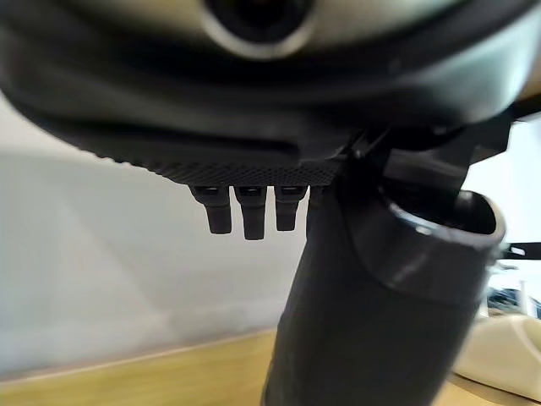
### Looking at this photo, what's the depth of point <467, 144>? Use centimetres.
~5.8 cm

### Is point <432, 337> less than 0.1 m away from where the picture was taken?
Yes

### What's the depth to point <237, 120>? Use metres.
~0.055 m

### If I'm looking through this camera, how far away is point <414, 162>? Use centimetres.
~5.9 cm

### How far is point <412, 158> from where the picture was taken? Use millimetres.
~58 mm

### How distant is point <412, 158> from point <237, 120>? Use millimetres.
~40 mm

